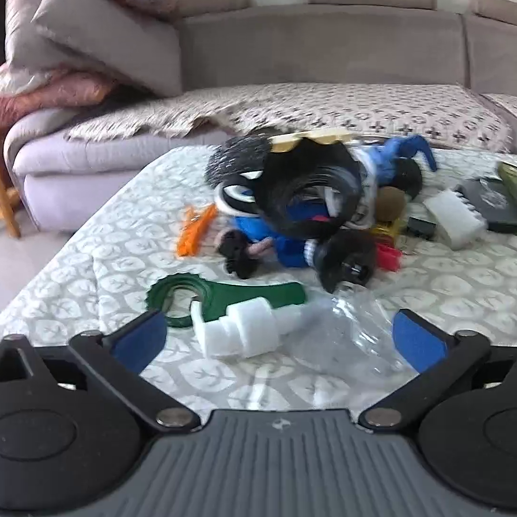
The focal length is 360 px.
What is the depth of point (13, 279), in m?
0.85
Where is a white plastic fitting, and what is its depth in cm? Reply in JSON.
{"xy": [250, 330], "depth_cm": 15.0}
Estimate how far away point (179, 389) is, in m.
0.14
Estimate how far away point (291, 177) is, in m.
0.22
